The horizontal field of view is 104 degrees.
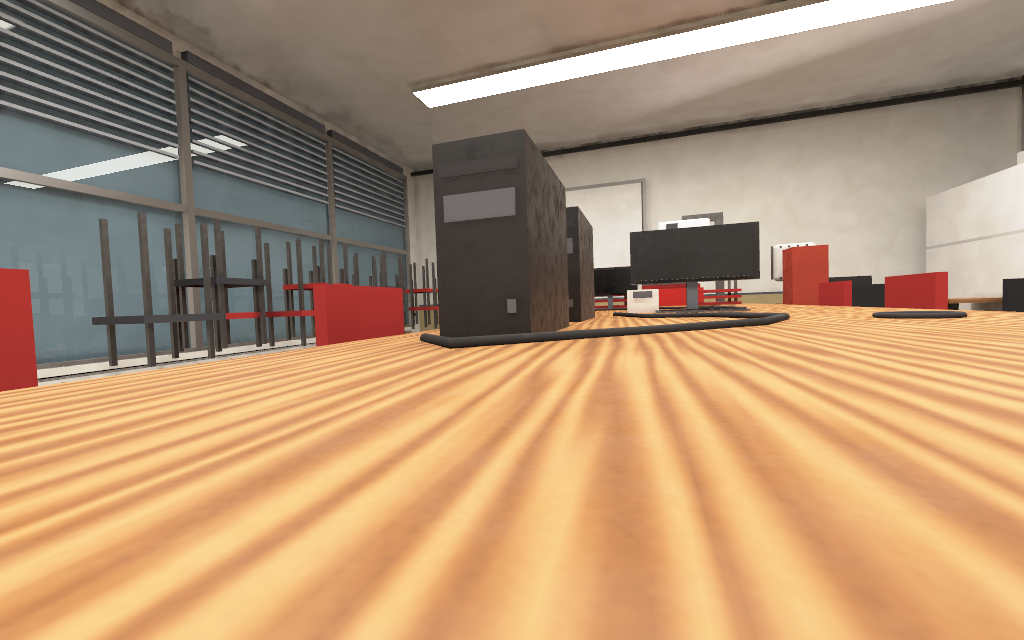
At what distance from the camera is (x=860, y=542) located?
12.7cm

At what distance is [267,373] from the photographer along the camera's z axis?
1.729ft

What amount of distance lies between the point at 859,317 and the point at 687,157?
5.282m

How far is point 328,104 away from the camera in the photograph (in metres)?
4.772

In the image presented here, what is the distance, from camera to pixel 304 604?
10.9cm

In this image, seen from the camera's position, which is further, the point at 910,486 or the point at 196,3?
the point at 196,3

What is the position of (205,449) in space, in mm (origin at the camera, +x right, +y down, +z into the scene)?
(-179, 76, 237)

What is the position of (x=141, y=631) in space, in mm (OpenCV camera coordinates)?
(-92, 78, 101)

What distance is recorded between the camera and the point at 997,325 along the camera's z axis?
2.748 feet

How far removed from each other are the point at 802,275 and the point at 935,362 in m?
4.312

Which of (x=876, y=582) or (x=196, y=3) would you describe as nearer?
(x=876, y=582)

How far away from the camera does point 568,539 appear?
134 mm

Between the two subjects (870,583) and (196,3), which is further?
(196,3)

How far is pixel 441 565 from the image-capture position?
0.404 feet

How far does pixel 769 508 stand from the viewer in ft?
0.490

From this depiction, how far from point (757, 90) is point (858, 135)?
1605 mm

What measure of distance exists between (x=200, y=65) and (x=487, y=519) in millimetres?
5029

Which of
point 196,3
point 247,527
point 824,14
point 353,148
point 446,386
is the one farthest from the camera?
point 353,148

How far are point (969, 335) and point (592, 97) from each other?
4.935 metres

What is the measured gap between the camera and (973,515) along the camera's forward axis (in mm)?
140

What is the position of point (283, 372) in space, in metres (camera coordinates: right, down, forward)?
(-0.298, 0.069, 0.531)

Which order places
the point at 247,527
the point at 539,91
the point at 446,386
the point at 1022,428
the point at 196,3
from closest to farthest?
1. the point at 247,527
2. the point at 1022,428
3. the point at 446,386
4. the point at 196,3
5. the point at 539,91

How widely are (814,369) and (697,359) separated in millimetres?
124
